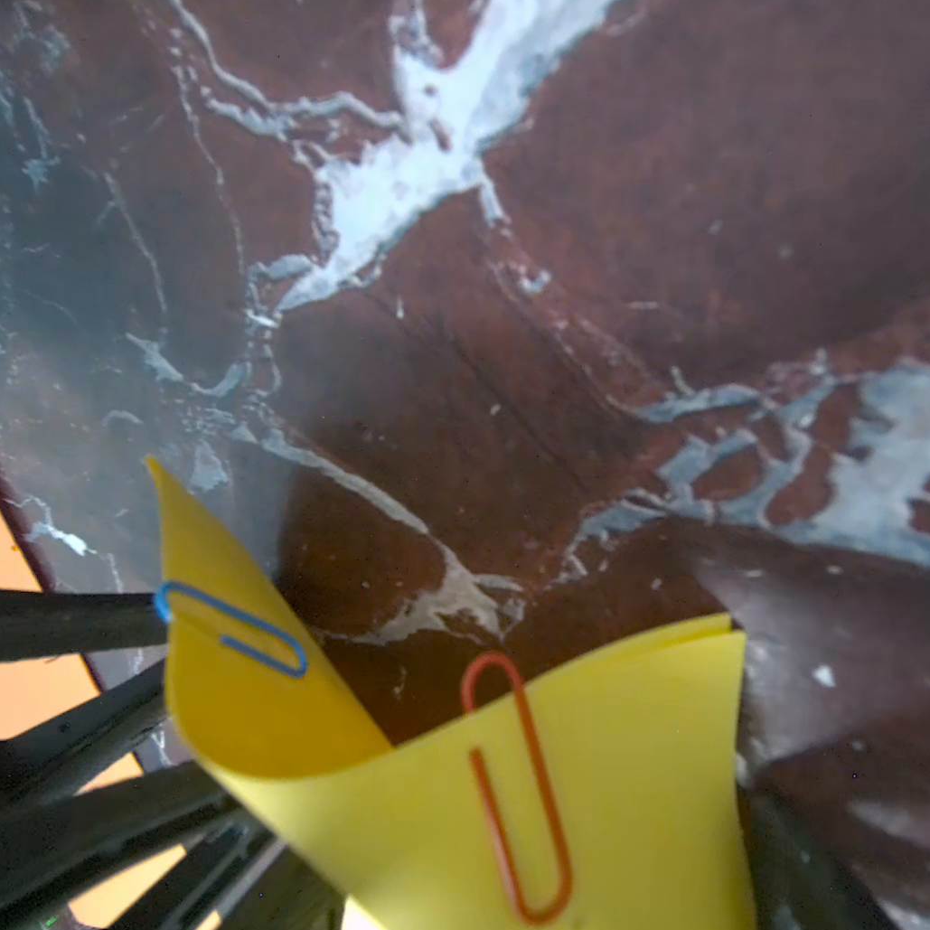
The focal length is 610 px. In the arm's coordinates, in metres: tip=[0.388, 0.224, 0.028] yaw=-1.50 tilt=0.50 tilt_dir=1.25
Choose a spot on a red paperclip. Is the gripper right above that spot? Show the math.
Red paperclip: at (548, 915)
Where the gripper would land: (551, 834)
Offset right in the picture: about 0.005 m
Offset up in the picture: about -0.001 m
Picture right, in the arm's axes = (cos(yaw), sin(yaw)) = (cos(-1.50), sin(-1.50)) = (0.071, -0.997)
Picture up, in the arm's axes = (-sin(yaw), cos(yaw)) = (0.997, 0.071)
Move = offset right * picture right + offset up * picture up = 0.005 * (0.071, -0.997) + (-0.001) * (0.997, 0.071) = (-0.001, -0.005) m
New position = tip + move = (0.388, 0.224) + (-0.001, -0.005) = (0.387, 0.219) m
Length of the move = sqrt((-0.001)^2 + (-0.005)^2) = 0.005 m
Lined up (within 0.02 m)? 0.005 < 0.02, so yes
